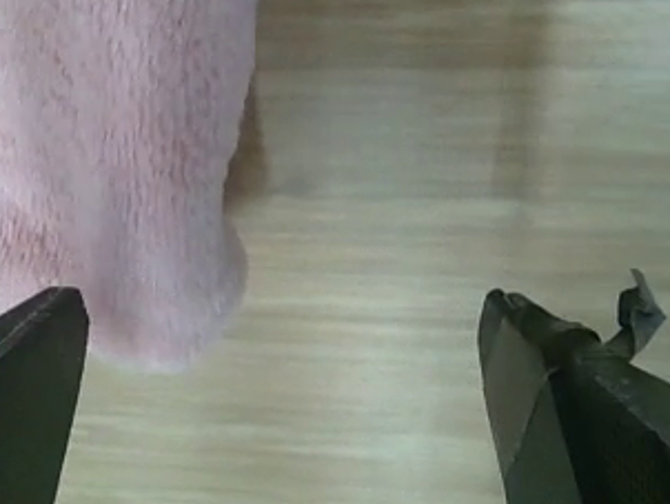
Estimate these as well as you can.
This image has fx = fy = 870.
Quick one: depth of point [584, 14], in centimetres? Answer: 14.7 centimetres
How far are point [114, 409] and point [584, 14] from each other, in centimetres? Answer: 14.9 centimetres
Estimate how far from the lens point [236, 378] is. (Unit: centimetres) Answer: 21.1 centimetres
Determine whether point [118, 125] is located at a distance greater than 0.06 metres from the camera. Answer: yes
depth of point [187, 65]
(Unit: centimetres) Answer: 12.9 centimetres
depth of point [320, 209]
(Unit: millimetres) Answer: 178 millimetres
